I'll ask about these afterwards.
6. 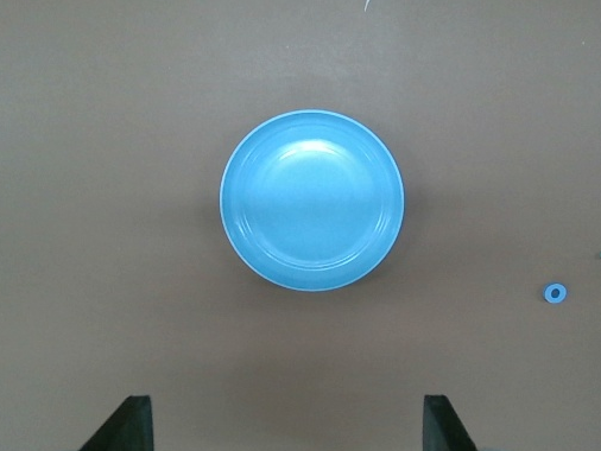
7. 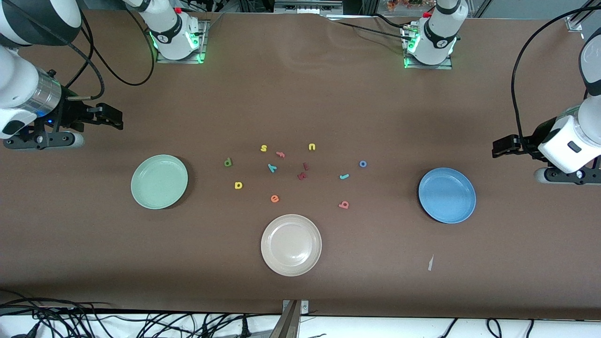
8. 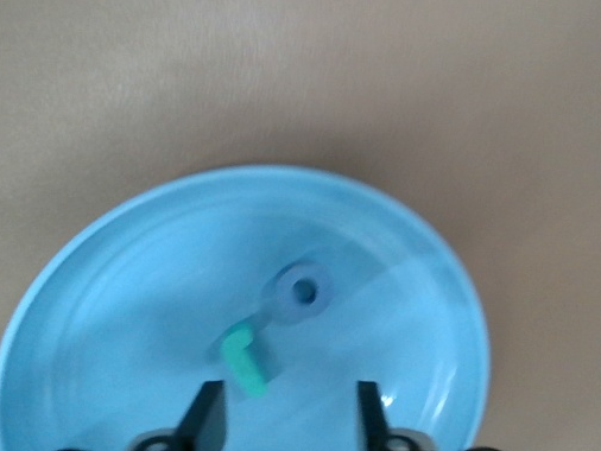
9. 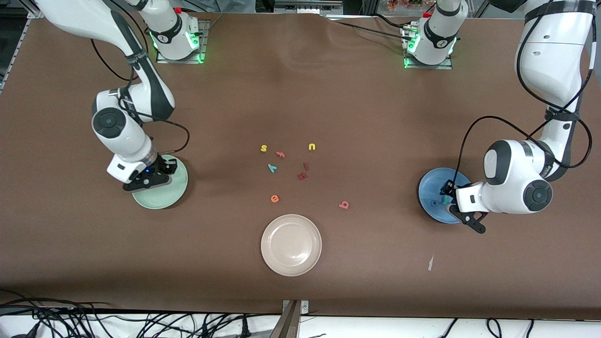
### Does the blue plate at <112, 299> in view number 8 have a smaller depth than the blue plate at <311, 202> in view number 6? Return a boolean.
true

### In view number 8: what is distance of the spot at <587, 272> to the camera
roughly 23.1cm

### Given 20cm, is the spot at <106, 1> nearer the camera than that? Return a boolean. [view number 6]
false

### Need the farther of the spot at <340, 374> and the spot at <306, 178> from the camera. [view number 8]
the spot at <340, 374>

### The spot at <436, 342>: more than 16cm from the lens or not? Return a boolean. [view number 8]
true

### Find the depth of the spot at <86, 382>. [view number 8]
roughly 19.2cm

